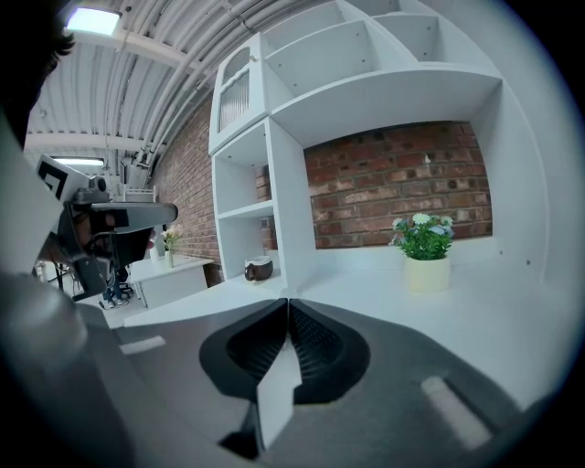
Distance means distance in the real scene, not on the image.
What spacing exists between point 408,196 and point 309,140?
0.432 metres

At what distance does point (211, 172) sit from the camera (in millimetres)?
988

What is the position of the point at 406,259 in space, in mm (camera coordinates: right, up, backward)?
(300, -73, -290)

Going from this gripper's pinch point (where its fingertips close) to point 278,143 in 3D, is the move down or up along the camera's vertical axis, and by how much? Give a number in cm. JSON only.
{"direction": "up", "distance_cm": 30.0}

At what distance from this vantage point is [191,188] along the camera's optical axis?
119.1 cm

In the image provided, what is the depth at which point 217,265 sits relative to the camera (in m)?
1.051

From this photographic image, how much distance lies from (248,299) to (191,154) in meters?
1.597

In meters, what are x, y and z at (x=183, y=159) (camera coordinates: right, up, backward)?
(-1.267, 0.848, -1.294)

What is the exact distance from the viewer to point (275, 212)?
0.333 metres

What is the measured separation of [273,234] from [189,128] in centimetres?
176.7

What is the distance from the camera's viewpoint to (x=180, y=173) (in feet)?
4.415

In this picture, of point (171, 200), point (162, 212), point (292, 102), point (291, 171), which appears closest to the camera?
point (162, 212)

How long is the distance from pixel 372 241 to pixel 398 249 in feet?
0.391

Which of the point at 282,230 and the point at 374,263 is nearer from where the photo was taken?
the point at 282,230

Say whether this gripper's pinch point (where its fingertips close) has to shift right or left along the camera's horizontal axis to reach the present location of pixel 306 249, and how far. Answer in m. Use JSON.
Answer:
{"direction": "right", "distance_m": 0.062}

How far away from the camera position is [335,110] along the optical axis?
308mm

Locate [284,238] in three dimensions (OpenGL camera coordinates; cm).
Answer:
(-1.3, -1.9, -34.3)

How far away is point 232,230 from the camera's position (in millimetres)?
516

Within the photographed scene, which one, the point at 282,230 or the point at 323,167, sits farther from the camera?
the point at 323,167

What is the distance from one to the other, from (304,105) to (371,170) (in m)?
0.349

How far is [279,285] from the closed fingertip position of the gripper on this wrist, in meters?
0.317

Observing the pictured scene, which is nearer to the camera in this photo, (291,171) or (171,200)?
(291,171)

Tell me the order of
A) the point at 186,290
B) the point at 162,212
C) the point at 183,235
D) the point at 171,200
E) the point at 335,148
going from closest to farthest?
the point at 162,212
the point at 335,148
the point at 186,290
the point at 183,235
the point at 171,200

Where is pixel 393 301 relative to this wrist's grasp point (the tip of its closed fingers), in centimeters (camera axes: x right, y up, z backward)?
(23.7, -10.4, -13.8)

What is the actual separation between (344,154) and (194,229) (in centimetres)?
140.4

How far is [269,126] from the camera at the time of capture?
12.59 inches

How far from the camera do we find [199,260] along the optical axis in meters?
1.054
